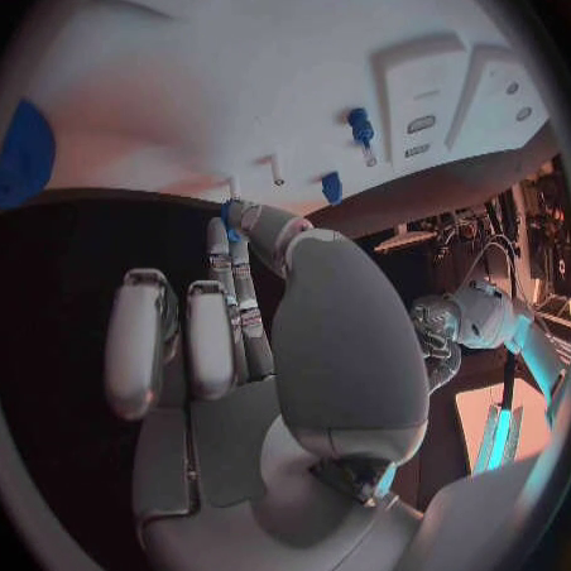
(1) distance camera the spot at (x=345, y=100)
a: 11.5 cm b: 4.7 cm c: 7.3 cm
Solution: c
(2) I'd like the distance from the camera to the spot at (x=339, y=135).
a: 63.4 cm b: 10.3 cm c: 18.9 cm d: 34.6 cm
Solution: b
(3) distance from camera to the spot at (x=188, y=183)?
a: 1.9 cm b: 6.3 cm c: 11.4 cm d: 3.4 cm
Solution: c
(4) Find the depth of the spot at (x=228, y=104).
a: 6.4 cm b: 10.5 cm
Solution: a
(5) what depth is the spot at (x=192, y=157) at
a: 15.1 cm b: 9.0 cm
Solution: b
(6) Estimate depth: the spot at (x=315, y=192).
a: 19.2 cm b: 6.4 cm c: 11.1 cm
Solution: a
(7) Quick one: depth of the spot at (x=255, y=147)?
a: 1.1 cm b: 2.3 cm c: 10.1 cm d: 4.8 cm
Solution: c
